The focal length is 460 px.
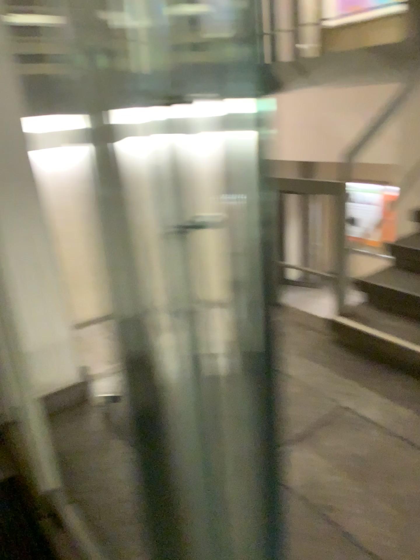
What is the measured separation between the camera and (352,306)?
2.78 meters

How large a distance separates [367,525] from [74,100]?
2.18 meters

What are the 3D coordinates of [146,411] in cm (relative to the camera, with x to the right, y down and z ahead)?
(-33, 71, 240)

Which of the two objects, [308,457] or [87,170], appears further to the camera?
[87,170]

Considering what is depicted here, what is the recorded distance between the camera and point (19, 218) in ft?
7.13

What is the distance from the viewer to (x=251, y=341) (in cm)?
283

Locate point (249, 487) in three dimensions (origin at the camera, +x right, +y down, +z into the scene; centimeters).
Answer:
(16, 86, 186)

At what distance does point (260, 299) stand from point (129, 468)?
1397 mm

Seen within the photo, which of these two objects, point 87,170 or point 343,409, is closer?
point 343,409

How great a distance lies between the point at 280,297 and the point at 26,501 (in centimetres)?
208

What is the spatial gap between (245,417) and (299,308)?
1.09 metres

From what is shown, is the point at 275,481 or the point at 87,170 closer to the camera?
the point at 275,481

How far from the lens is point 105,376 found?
2.68 m

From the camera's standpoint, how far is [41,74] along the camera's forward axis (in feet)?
6.90

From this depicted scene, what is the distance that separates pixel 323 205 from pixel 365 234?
0.33m

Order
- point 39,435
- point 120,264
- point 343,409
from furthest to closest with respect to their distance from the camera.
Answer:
point 120,264 → point 343,409 → point 39,435

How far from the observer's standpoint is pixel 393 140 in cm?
255

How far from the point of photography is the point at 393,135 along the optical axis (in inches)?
100

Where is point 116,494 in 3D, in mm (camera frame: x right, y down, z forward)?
(-372, 880, 1838)

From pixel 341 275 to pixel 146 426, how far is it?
1401mm

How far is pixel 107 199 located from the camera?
2.45 m

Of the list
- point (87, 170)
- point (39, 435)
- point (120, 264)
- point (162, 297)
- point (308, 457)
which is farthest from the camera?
point (120, 264)

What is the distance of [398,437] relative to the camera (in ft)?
6.55
